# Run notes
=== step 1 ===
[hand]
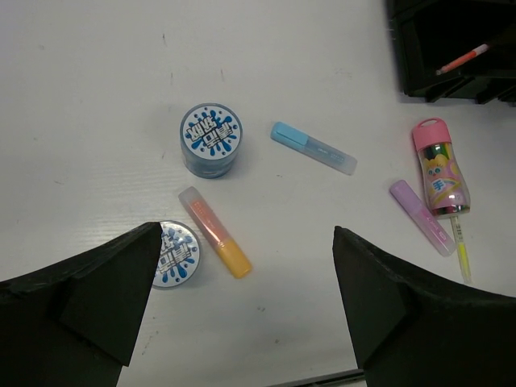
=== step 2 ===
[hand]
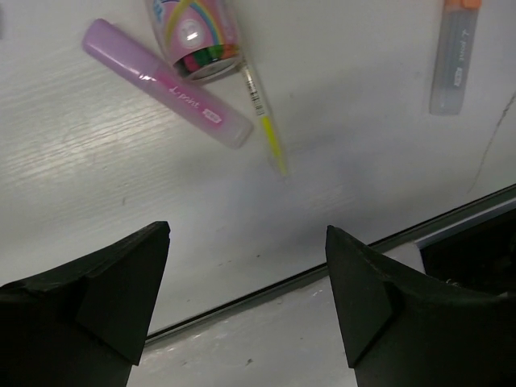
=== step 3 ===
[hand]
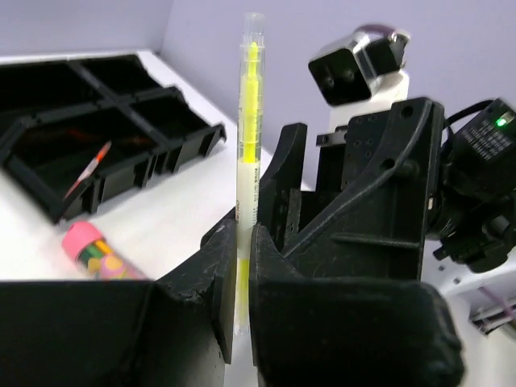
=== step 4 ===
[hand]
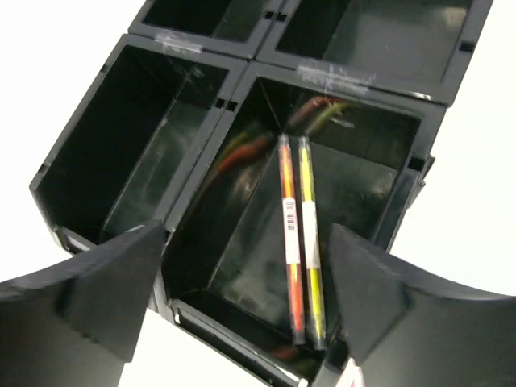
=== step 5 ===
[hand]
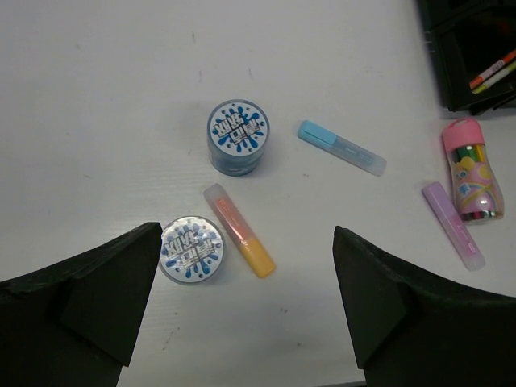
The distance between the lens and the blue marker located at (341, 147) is 390 mm.
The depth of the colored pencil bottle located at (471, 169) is 380 mm.
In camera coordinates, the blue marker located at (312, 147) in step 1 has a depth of 399 mm.
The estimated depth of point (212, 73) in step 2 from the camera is 206 mm.
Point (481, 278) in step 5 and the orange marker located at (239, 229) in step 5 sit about 308 mm from each other.
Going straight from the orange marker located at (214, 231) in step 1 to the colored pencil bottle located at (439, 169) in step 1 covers 294 mm.
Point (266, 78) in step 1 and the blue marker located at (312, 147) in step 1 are 113 mm apart.
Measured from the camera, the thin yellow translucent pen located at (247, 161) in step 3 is 138 mm away.
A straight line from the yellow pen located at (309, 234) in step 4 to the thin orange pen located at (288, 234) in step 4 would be 15 mm long.
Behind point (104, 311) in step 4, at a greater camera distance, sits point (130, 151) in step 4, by 191 mm.
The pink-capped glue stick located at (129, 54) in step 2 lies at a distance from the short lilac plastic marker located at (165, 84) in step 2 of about 28 mm.
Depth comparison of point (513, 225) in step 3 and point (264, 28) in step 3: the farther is point (264, 28) in step 3.
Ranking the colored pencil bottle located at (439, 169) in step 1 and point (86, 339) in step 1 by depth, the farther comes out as the colored pencil bottle located at (439, 169) in step 1.
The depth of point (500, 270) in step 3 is 372 mm.
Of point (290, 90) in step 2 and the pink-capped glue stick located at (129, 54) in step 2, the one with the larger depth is point (290, 90) in step 2.
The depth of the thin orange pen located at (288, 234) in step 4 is 232 mm.
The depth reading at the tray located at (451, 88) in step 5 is 409 mm.
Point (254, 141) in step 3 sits 136 mm from the camera.
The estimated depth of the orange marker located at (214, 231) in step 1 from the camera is 354 mm.
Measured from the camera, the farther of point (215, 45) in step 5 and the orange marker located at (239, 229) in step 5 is point (215, 45) in step 5.
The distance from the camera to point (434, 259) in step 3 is 404 mm.
